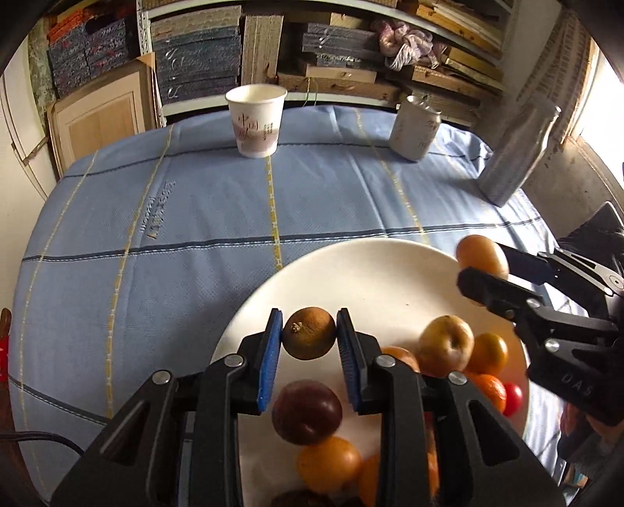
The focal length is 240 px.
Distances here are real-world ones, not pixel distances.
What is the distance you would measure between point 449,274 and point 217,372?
19.2cm

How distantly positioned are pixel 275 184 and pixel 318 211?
61 mm

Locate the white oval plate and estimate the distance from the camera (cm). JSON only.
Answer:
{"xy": [350, 273], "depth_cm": 18.1}

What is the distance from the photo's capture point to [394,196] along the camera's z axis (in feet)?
0.881

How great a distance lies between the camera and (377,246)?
18.3cm

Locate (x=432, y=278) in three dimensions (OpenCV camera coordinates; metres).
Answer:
(0.107, 0.018, 0.187)

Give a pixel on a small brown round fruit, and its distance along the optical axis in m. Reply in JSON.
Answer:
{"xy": [309, 332], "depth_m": 0.107}

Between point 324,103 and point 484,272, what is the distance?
1164 millimetres

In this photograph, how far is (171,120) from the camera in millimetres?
891

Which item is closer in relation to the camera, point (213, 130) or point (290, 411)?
point (290, 411)

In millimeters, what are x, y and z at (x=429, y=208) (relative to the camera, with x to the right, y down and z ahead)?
(149, -61, 266)

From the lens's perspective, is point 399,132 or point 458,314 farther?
point 399,132

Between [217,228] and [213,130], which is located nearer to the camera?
[217,228]

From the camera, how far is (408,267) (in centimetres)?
18.8

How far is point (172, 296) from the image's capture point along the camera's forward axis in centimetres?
17.5

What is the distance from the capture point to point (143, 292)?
0.564ft

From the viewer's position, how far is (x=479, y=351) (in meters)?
0.140

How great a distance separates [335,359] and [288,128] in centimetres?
31.9

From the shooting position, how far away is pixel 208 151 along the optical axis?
0.287m
